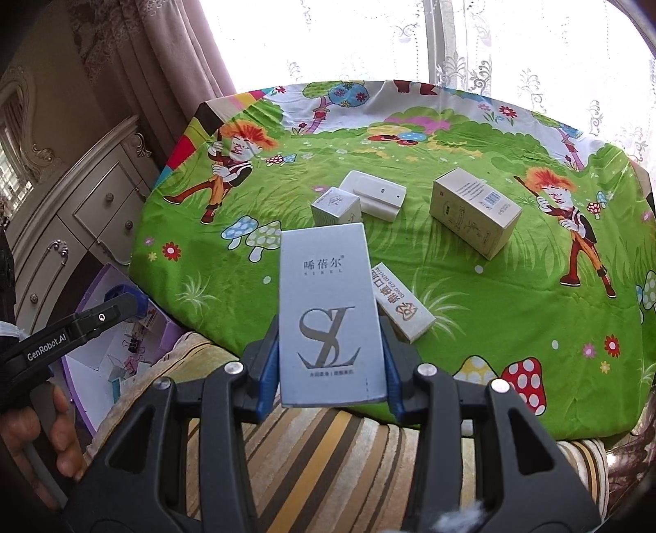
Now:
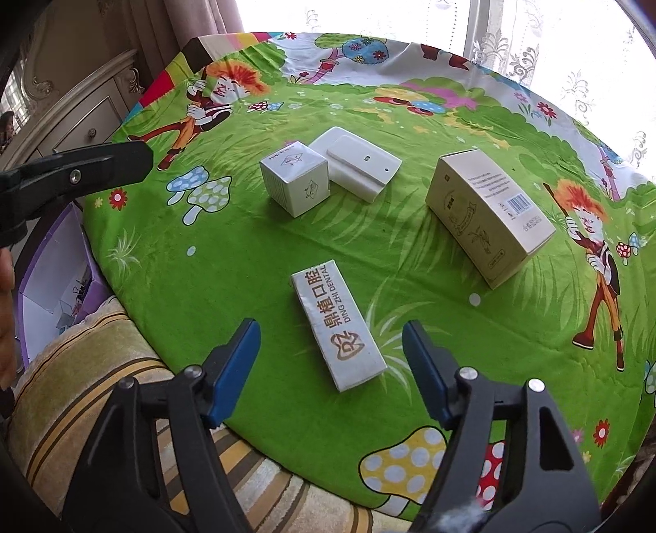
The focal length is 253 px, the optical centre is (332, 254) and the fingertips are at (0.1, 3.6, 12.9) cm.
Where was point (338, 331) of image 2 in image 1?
[399, 304]
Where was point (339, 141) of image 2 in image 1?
[359, 181]
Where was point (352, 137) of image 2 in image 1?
[368, 176]
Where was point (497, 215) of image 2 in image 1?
[480, 210]
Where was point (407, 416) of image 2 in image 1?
[456, 352]
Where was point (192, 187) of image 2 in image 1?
[246, 233]
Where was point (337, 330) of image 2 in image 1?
[398, 303]
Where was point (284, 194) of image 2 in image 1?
[335, 226]
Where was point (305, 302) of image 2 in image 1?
[371, 291]
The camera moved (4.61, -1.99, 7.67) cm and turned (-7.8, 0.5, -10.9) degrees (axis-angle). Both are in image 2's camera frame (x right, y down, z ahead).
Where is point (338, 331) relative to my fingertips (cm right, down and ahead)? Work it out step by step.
In image 1: (399, 304)
Lens distortion: small
Corrected for the turn = (399, 304) rotated by (7.8, -0.5, 10.9) degrees = (388, 280)
Disparity in y = 280 - 331 = -51 px
Pixels from centre = 280 - 254 = 26 px
Depth = (focal length · move down - pixels from centre · move ahead) / disparity = (253 · (-1.99) - 26 · 7.67) / (-51) = (-503.47 - 199.42) / (-51) = -702.89 / (-51) = 13.8 cm
Right of the camera ≈ 0.3 cm
Down from the camera ≈ 4.4 cm
From the fingertips = (right, down, depth) - fingertips = (0.3, 4.4, 13.8) - (0.1, 3.6, 12.9) = (0.2, 0.8, 0.9) cm
Would the fingertips close on that exact spot? maybe
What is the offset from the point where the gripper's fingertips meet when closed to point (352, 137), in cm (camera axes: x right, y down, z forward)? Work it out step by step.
In image 1: (368, 176)
Lens distortion: small
Corrected for the turn = (368, 176) rotated by (7.8, -0.5, 10.9) degrees = (386, 145)
Disparity in x = 386 - 352 = 34 px
Pixels from centre = 386 - 332 = 54 px
Depth = (focal length · move right - pixels from centre · move ahead) / disparity = (253 · 4.61 - 54 · 7.67) / 34 = (1166.33 - 414.18) / 34 = 752.15 / 34 = 22.1 cm
Right of the camera ≈ 2.0 cm
Down from the camera ≈ -11.1 cm
From the fingertips = (right, down, depth) - fingertips = (2.0, -11.1, 22.1) - (0.1, 3.6, 12.9) = (1.9, -14.7, 9.2) cm
Would the fingertips close on that exact spot? no
